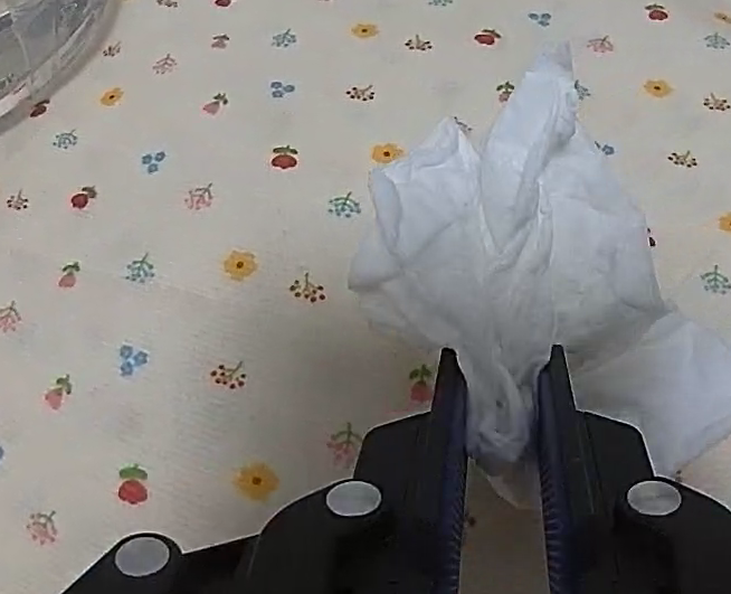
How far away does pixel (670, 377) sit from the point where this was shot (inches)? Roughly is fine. 5in
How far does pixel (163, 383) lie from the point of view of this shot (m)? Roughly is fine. 0.14m
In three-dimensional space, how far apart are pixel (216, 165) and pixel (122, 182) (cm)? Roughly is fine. 3cm
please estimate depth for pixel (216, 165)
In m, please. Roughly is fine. 0.17m
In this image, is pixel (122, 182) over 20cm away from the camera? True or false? False
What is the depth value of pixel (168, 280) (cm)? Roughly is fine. 16cm
